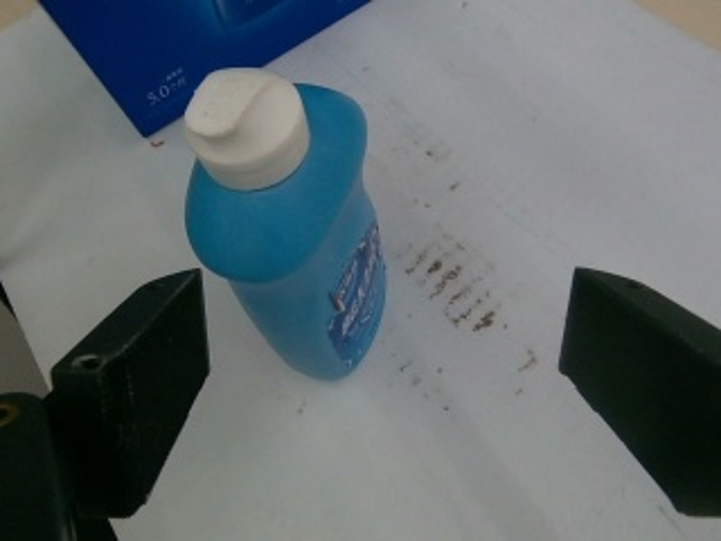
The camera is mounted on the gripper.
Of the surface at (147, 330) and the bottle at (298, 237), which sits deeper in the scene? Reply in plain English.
In terms of distance to the camera, between the surface at (147, 330) and the bottle at (298, 237) the larger belongs to the bottle at (298, 237).
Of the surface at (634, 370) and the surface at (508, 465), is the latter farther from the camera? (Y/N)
Y.
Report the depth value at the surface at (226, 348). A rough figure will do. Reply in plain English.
The z-distance from the camera to the surface at (226, 348) is 30cm.
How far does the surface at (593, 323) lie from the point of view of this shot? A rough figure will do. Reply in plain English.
From the viewpoint of this photo, the surface at (593, 323) is 9cm away.
